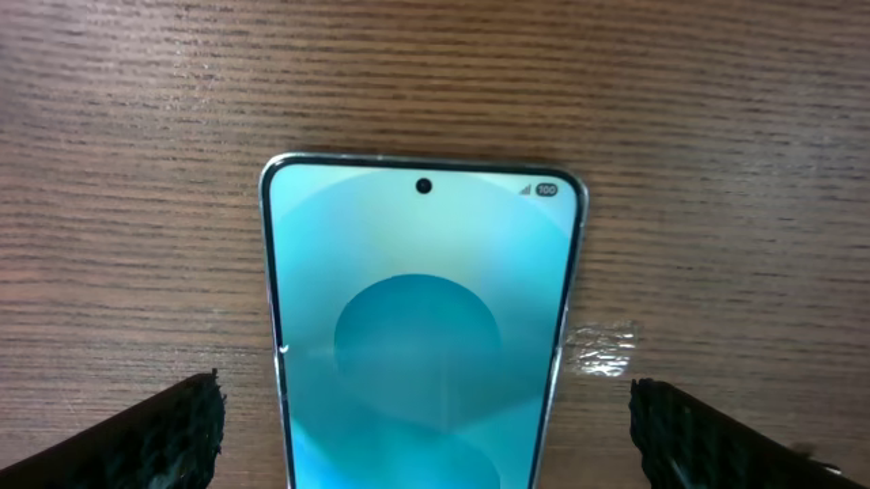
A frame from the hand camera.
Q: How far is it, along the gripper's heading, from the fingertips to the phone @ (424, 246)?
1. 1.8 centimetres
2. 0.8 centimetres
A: 1.
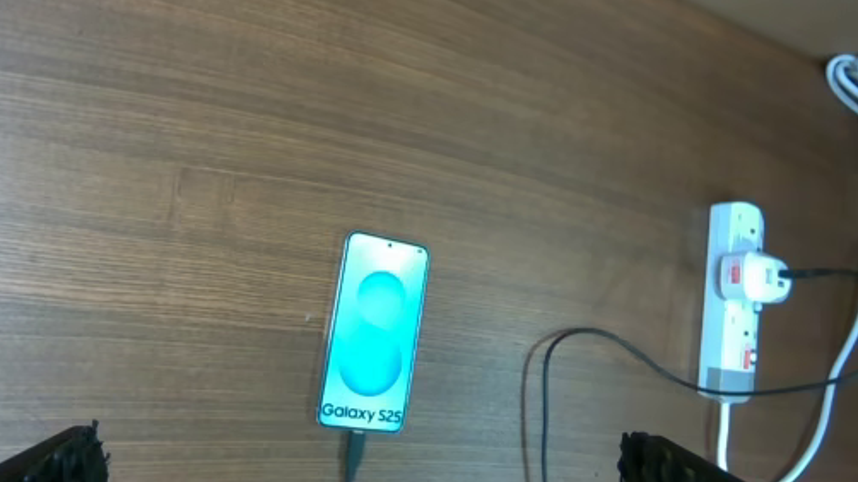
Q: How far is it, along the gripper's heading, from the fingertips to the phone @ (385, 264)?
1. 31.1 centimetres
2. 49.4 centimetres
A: 1.
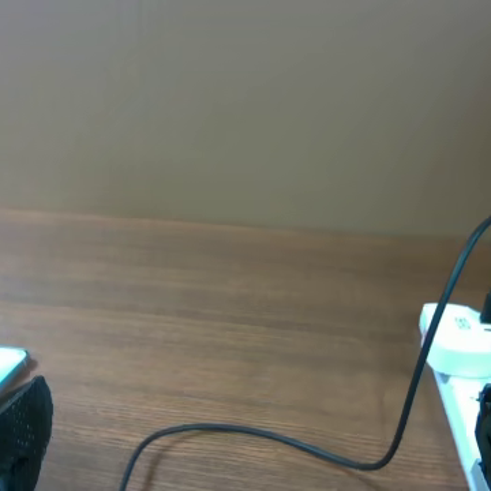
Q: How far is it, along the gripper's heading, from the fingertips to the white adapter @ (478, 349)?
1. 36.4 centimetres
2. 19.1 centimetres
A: 2.
